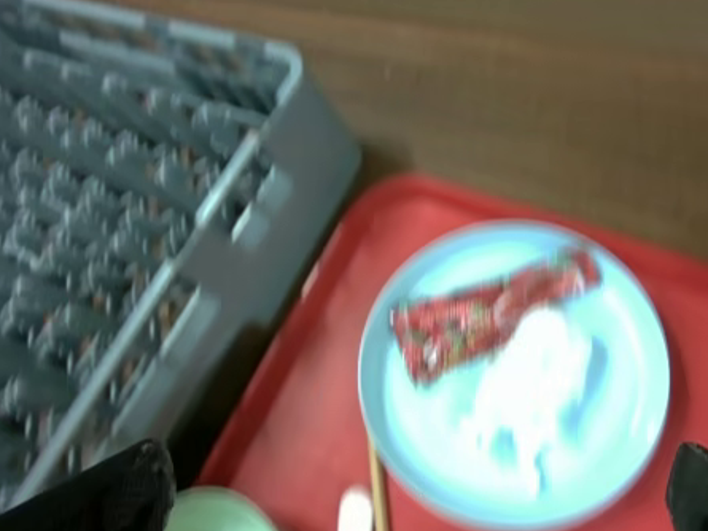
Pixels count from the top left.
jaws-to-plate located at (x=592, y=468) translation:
9 cm to the right, 14 cm down and 14 cm forward
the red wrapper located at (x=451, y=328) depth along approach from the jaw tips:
22 cm
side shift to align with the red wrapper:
2 cm to the right
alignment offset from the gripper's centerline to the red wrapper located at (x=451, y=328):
2 cm to the right and 10 cm down
